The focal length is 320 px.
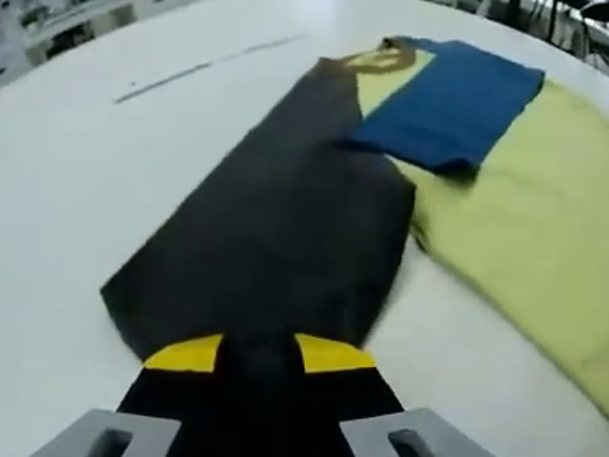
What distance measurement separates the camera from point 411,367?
12.1 cm

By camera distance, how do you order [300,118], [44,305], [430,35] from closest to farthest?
[44,305]
[300,118]
[430,35]

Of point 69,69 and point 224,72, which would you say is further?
point 69,69

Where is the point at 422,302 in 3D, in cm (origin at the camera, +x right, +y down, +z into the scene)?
(5.5, 3.4, 14.1)

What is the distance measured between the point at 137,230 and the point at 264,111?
0.146m

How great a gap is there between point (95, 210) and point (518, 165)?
0.304 metres

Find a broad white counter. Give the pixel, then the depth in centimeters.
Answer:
[31,241], 17.0 centimeters

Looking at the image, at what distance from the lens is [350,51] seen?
354mm

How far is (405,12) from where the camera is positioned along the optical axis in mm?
514

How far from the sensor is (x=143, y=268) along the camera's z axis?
0.147 meters

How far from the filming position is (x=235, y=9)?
0.590 metres

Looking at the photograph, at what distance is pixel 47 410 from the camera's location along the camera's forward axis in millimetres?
100

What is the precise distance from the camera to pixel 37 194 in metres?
0.205

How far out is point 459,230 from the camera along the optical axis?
6.35 inches

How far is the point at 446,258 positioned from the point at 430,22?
1.720 ft

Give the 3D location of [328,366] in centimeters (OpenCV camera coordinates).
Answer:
(0.8, 4.2, 9.2)

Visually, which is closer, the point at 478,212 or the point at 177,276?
the point at 177,276

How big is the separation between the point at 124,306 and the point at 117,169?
133 mm
